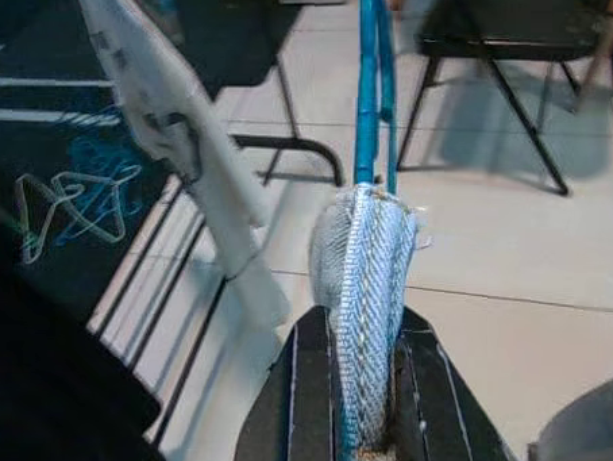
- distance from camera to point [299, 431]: 2.7 inches
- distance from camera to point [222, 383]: 43.4 inches
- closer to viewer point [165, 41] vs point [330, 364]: Point [330, 364]
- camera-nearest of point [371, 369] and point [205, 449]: Point [371, 369]
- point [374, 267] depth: 3.3 inches
